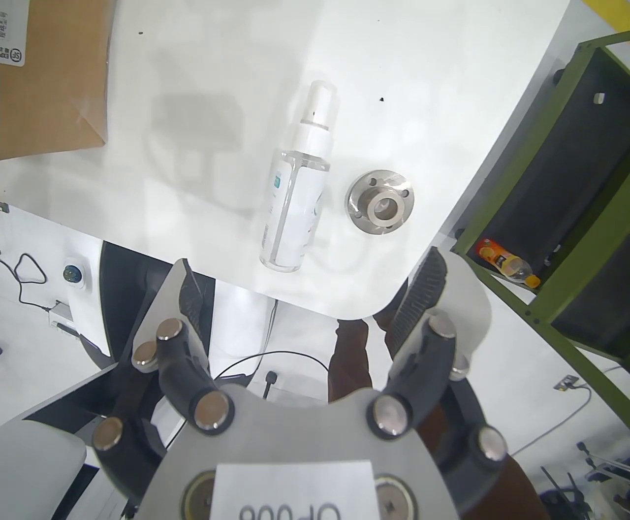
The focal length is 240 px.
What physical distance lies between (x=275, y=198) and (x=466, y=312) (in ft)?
0.474

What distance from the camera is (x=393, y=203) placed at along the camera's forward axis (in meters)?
0.189

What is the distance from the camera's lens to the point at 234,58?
0.559 feet

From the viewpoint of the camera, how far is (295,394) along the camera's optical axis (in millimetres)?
1273

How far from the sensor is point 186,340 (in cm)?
8.2

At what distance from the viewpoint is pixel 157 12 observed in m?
0.158

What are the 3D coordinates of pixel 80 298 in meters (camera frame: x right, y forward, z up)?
(-0.611, 0.632, -0.123)

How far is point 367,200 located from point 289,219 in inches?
2.63

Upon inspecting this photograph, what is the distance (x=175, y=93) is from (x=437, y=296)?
0.231 meters

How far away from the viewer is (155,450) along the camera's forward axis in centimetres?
6.5

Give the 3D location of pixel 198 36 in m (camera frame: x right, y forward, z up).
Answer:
(-0.077, 0.165, 0.161)

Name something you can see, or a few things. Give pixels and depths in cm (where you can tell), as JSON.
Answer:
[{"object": "clear spray bottle", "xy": [295, 196]}, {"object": "round metal flange", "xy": [378, 201], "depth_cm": 19.2}, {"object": "orange drink bottle", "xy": [506, 261], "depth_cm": 64.8}]

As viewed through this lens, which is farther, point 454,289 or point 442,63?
point 442,63

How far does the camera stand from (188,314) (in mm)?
96

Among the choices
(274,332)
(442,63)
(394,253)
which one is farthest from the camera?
(274,332)

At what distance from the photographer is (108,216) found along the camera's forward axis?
23.4 cm

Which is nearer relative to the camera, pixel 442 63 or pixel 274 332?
pixel 442 63

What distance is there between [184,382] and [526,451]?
250.8 centimetres
